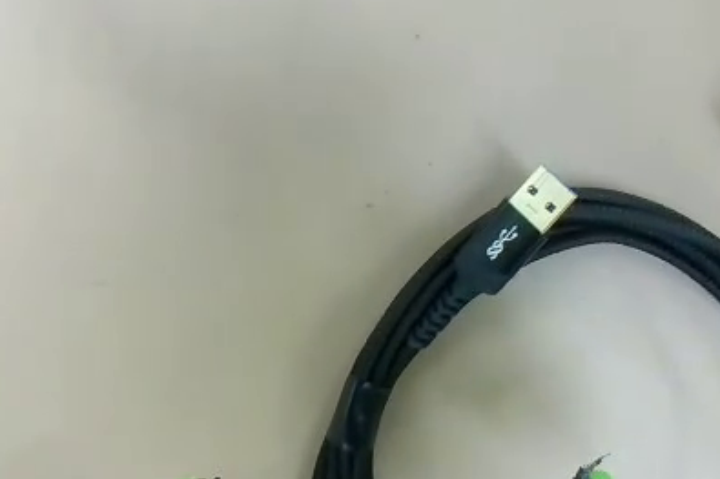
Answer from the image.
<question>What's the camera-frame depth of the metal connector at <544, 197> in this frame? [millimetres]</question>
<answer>About 155 mm.</answer>
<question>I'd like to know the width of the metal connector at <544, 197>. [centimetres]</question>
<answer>The metal connector at <544, 197>: about 1.3 cm.</answer>
